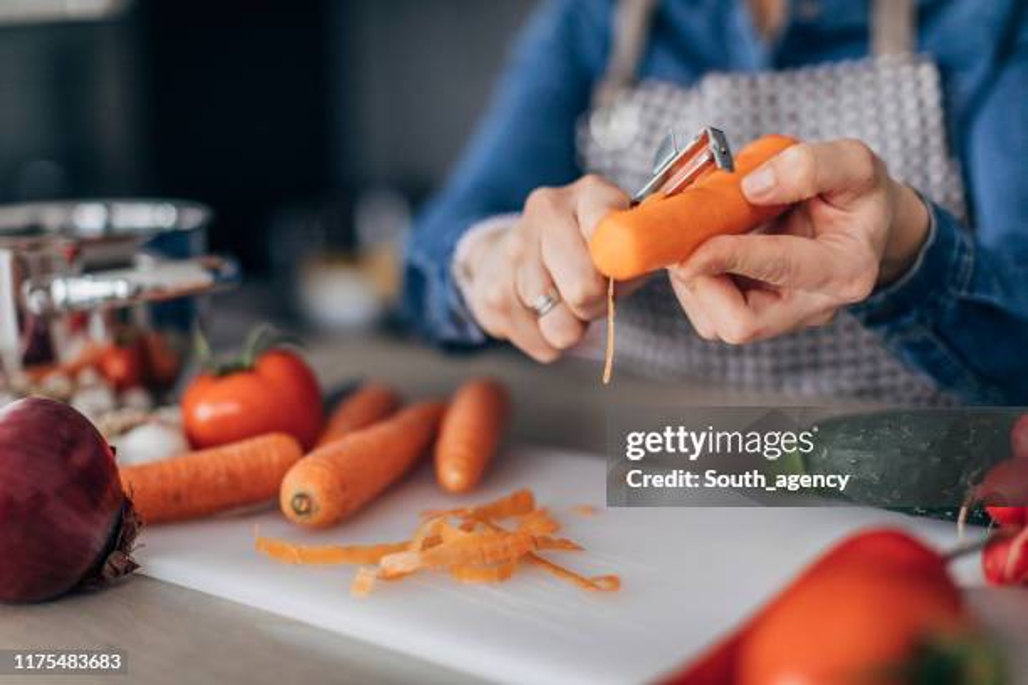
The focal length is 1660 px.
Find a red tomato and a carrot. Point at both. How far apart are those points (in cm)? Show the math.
Red tomato: at (254, 402), depth ≈ 103.4 cm
Carrot: at (682, 219), depth ≈ 83.3 cm
Difference across the image ≈ 26.5 cm
Depth difference = 103.4 − 83.3 = 20.1 cm
Total distance = √(difference across the image² + depth difference²) = √(26.5² + 20.1²) = 33.3 cm
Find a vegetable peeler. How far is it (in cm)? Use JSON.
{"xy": [686, 162], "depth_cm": 85.0}
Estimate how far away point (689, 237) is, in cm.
83.8
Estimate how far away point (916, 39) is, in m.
1.287
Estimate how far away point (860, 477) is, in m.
0.892
